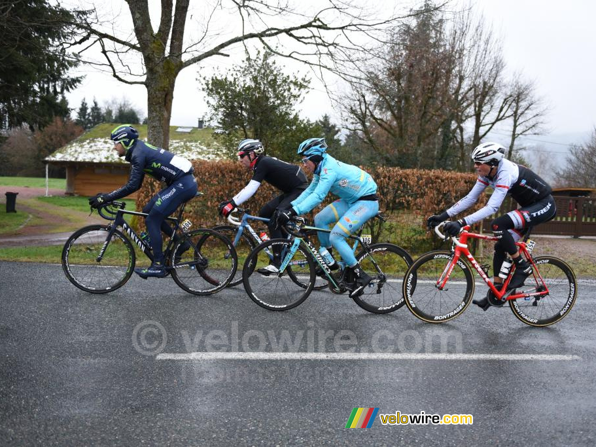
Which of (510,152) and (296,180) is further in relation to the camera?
(510,152)

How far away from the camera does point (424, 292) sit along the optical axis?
5796mm

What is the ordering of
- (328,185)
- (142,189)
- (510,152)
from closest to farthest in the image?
(328,185), (142,189), (510,152)

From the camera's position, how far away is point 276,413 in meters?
3.50

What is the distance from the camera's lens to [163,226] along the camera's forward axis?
6783mm

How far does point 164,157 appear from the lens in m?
6.65

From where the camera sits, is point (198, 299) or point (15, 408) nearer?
point (15, 408)

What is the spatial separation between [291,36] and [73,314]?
1020 cm

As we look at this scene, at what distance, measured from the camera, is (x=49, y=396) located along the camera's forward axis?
3.68 m

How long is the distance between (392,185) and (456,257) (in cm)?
513

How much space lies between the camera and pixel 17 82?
59.8 ft

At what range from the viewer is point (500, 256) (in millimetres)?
5829

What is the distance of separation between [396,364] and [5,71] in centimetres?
1773

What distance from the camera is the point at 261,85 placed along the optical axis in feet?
58.5

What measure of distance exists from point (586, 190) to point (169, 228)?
1028 inches

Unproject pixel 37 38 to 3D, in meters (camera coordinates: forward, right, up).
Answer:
(16.18, -8.19, 5.83)

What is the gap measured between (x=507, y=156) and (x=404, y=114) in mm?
14651

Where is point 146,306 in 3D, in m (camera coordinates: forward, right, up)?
(6.06, -1.78, -0.98)

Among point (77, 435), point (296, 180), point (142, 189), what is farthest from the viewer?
point (142, 189)

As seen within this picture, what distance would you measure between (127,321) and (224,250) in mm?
1676

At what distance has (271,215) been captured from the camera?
730 cm

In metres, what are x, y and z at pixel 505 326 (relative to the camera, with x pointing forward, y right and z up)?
(5.68, 2.30, -1.14)
